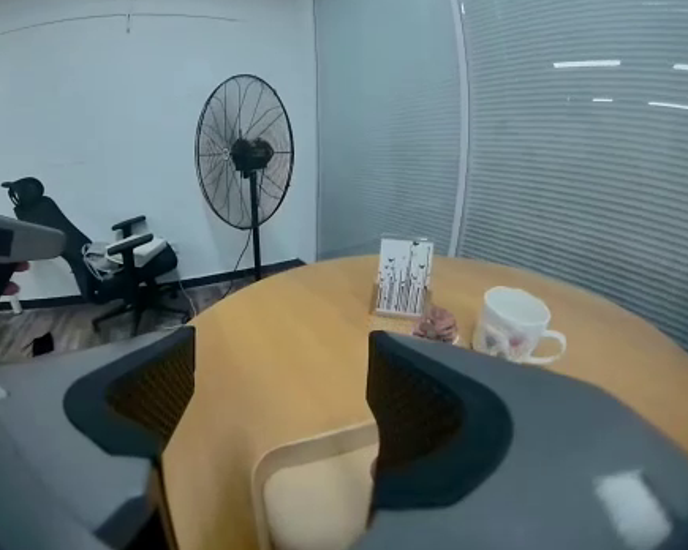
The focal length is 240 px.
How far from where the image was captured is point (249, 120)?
89.8 centimetres

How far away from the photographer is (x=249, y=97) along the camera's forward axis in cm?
83.8

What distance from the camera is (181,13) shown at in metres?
0.72

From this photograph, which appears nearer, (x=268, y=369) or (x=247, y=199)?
(x=268, y=369)

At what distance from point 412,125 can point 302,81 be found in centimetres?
103.3

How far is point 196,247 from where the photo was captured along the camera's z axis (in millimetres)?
1512

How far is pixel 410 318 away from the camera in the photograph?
0.43 meters

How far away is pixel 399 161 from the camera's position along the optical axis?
1051 millimetres

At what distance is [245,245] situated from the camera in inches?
67.57

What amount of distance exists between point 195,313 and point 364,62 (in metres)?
1.81

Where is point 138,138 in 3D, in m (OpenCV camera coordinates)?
(-1.251, -0.801, 0.967)

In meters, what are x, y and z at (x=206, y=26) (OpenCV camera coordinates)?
(-0.824, -1.599, 0.852)

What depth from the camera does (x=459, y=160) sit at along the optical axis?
0.84 meters

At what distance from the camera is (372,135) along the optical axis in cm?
111.1

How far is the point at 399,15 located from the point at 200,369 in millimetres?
1426

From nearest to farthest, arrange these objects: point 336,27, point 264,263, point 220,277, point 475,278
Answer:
point 475,278
point 336,27
point 220,277
point 264,263

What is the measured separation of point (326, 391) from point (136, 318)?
143.9 cm

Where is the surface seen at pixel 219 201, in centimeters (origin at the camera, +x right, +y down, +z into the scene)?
(-62.3, -35.6, 105.5)

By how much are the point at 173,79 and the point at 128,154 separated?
0.57m

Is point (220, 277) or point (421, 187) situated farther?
point (220, 277)

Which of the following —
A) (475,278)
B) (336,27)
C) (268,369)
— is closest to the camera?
(268,369)

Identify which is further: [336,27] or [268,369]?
[336,27]

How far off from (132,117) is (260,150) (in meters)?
0.96
